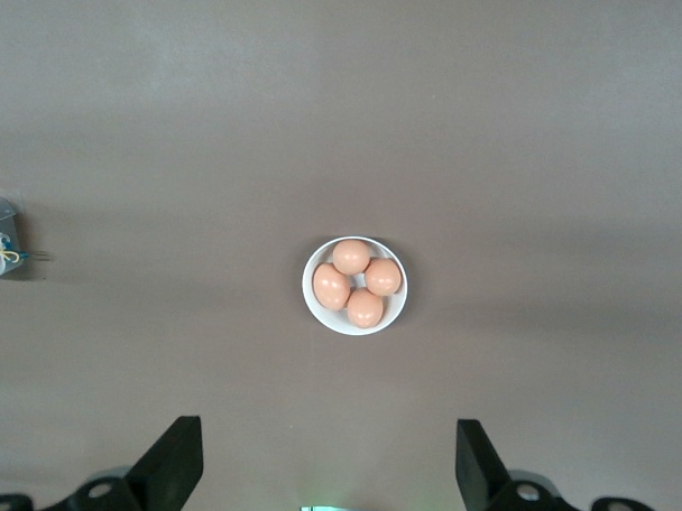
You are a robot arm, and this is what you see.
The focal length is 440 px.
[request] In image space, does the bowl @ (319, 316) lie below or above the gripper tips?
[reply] Above.
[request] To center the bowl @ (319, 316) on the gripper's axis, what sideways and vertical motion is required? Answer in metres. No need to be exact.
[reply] Left 0.04 metres, down 0.03 metres.
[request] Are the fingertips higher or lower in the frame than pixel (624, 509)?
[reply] Higher.
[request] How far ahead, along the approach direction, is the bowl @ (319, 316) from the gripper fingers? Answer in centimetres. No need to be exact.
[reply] Approximately 34 centimetres.
